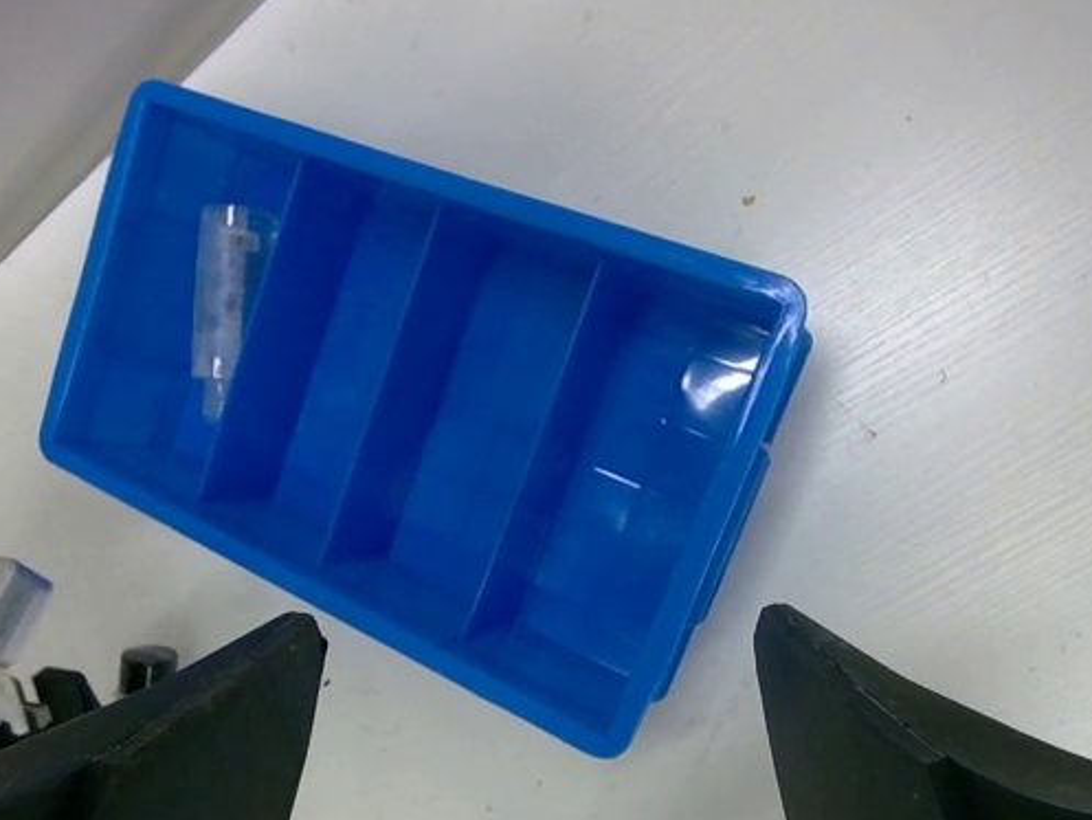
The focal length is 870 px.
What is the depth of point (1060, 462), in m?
0.360
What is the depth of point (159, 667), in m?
0.520
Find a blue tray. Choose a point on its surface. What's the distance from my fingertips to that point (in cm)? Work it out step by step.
Where the fingertips would meet: at (536, 624), depth ≈ 14.9 cm
Blue tray: at (491, 438), depth ≈ 44.3 cm
Ahead = object depth − fingertip depth = 44.3 − 14.9 = 29.4 cm
Right of the fingertips ≈ -3.3 cm
Down from the fingertips ≈ -5.7 cm
Distance = √(ahead² + right² + down²) = √(29.4² + (-3.3)² + (-5.7)²) = 30.1 cm
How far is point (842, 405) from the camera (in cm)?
38.9
